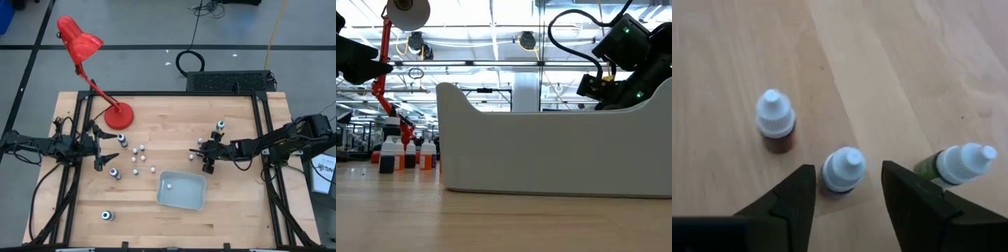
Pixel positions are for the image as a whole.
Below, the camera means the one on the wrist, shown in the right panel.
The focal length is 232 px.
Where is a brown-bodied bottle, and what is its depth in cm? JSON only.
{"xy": [774, 119], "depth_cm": 9.7}
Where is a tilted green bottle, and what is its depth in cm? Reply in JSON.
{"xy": [953, 164], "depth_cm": 10.5}
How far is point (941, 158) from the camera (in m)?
0.113
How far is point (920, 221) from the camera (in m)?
0.071
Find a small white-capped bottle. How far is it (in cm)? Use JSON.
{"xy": [843, 170], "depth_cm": 9.9}
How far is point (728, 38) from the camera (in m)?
0.159
